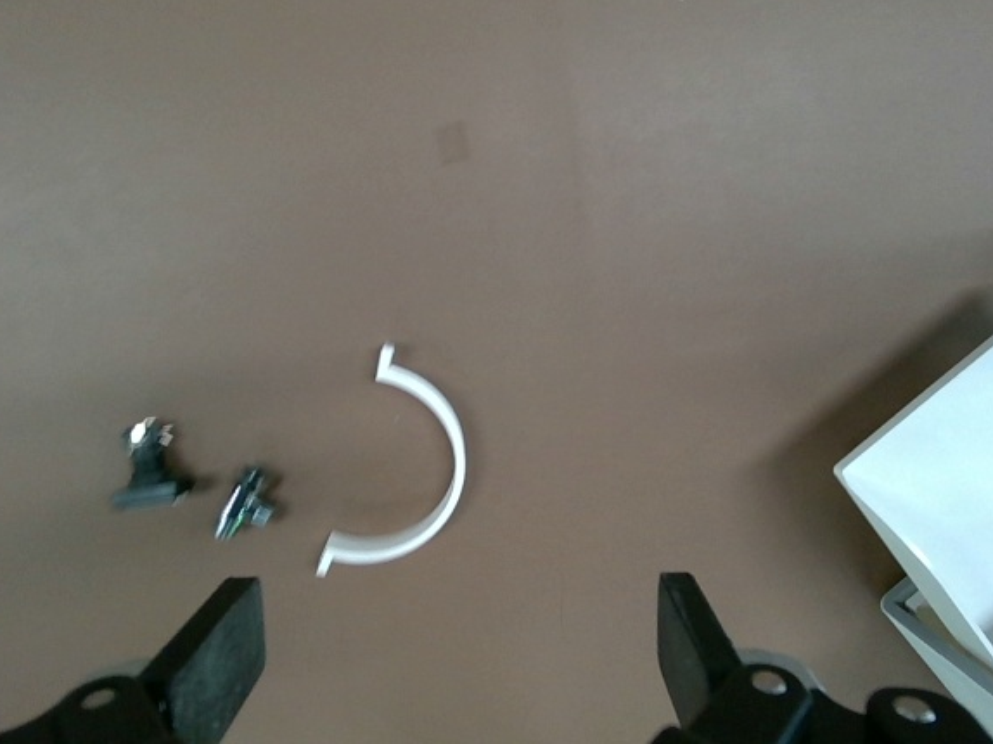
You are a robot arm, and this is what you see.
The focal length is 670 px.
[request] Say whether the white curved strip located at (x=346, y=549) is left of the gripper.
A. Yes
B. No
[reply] A. Yes
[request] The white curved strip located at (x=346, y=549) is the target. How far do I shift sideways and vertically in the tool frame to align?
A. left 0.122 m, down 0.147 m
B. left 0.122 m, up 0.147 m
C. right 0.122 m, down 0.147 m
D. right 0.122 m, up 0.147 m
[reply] A. left 0.122 m, down 0.147 m
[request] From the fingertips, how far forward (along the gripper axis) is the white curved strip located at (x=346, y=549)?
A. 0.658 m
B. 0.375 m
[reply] B. 0.375 m
